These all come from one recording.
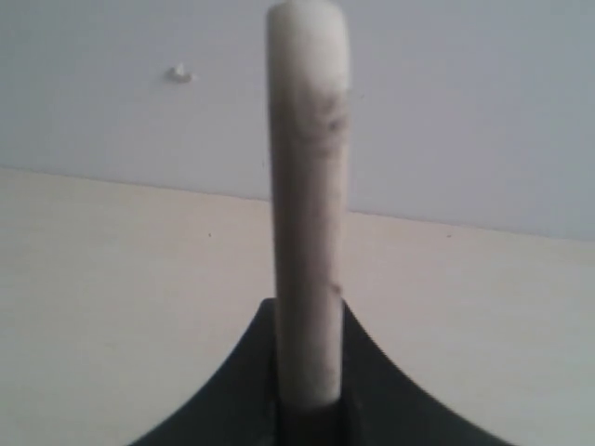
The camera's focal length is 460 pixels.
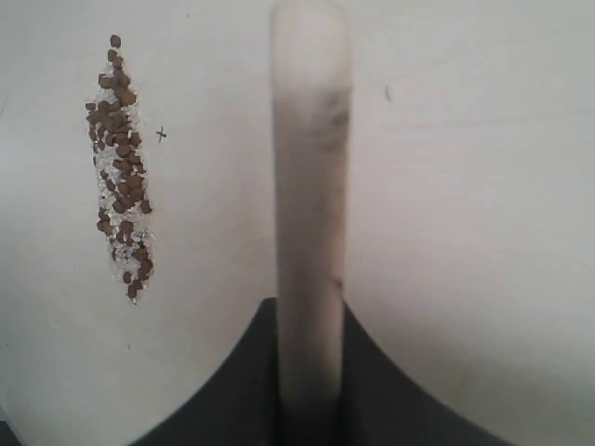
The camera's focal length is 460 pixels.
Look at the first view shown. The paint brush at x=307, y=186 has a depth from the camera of 65 mm.
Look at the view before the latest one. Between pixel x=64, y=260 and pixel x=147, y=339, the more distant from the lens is pixel x=64, y=260.
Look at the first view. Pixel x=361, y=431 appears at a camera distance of 65 mm.
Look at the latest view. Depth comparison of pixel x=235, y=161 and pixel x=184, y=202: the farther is pixel x=184, y=202.
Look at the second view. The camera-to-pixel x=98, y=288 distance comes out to 320 mm.
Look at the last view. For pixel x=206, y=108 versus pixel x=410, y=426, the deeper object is pixel x=206, y=108.
